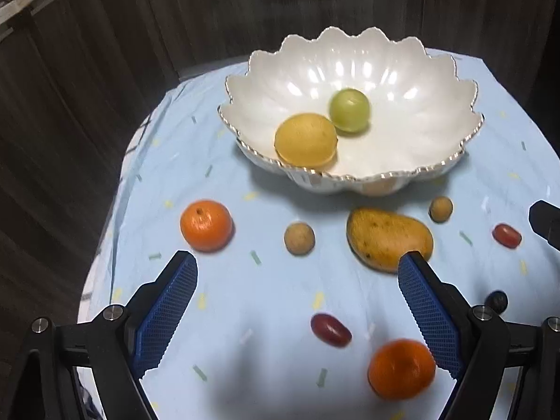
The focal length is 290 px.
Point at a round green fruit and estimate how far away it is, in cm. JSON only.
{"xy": [349, 110], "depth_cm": 30.3}
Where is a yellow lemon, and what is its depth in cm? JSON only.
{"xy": [306, 140], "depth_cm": 25.9}
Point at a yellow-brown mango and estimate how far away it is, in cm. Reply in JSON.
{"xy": [389, 240], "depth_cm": 20.5}
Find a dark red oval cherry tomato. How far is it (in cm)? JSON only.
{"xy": [330, 330], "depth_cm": 18.2}
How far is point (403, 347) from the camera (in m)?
0.154
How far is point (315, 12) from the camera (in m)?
0.536
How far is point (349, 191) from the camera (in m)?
0.277
